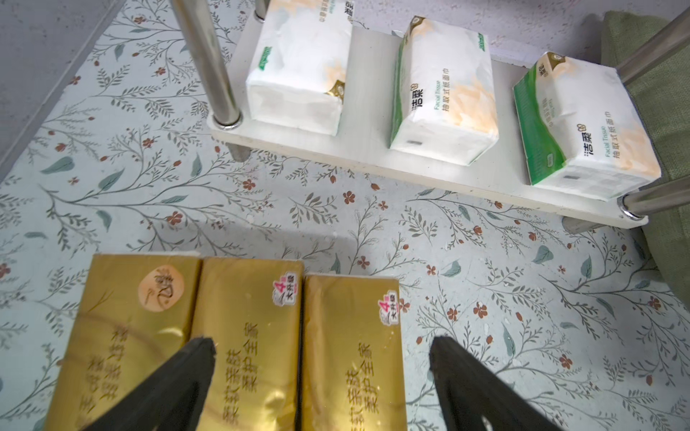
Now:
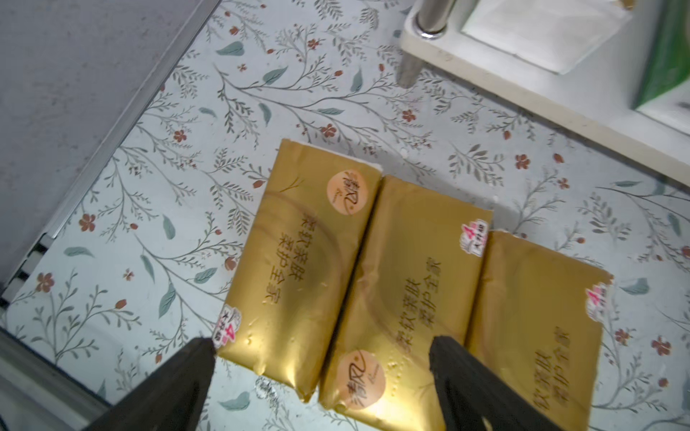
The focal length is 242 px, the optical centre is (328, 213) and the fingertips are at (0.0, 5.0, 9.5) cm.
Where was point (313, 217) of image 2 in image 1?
[124, 326]
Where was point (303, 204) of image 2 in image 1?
[113, 317]
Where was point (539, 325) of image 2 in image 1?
[346, 348]
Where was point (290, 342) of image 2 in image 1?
out of view
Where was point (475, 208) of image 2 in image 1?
[285, 261]
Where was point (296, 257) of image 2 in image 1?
[108, 375]
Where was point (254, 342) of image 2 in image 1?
out of view
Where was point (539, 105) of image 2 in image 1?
[329, 160]
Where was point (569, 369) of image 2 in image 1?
[374, 377]
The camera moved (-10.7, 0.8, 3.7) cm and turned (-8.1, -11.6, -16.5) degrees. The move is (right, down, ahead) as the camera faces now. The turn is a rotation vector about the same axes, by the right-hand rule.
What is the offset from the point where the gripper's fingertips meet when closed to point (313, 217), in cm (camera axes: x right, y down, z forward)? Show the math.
Match in image 1: (124, 326)
Lens distortion: small
Corrected for the turn = (124, 326) rotated by (8.1, 11.6, 16.5) degrees = (187, 230)
Shift in x = 187 - 313 = -126 px
Pixels from centre = 187 - 328 = -141 px
Depth = (focal length × move right - pixels from centre × move ahead) / shift = (242 × (-10.7) - (-141) × 3.7) / (-126) = (-2589.4 - (-521.7)) / (-126) = -2067.7 / (-126) = 16.4 cm
Right of the camera = (x - centre x) × depth / focal length = (313 - 328) × 16.4 / 242 = -1.0 cm
Down from the camera = (y - centre y) × depth / focal length = (217 - 213) × 16.4 / 242 = 0.3 cm
Offset = (right, down, depth) - fingertips = (-1.0, 0.3, 16.4) - (0.0, 5.0, 9.5) = (-1.0, -4.7, 6.9) cm
Would the fingertips close on that exact spot? no
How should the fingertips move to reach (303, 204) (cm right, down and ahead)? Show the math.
Match in image 1: (113, 317)
Lens distortion: small
Corrected for the turn = (113, 317) rotated by (8.1, 11.6, 16.5) degrees = (180, 220)
Shift in x = 180 - 303 = -123 px
Pixels from centre = 180 - 328 = -148 px
Depth = (focal length × move right - pixels from centre × move ahead) / shift = (242 × (-10.7) - (-148) × 3.7) / (-123) = (-2589.4 - (-547.6)) / (-123) = -2041.8 / (-123) = 16.6 cm
Right of the camera = (x - centre x) × depth / focal length = (303 - 328) × 16.6 / 242 = -1.7 cm
Down from the camera = (y - centre y) × depth / focal length = (204 - 213) × 16.6 / 242 = -0.6 cm
Offset = (right, down, depth) - fingertips = (-1.7, -0.6, 16.6) - (0.0, 5.0, 9.5) = (-1.7, -5.6, 7.1) cm
Would the fingertips close on that exact spot? no
